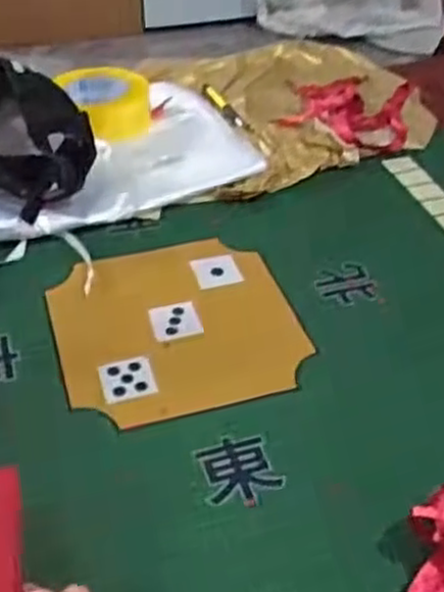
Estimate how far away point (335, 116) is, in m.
0.981
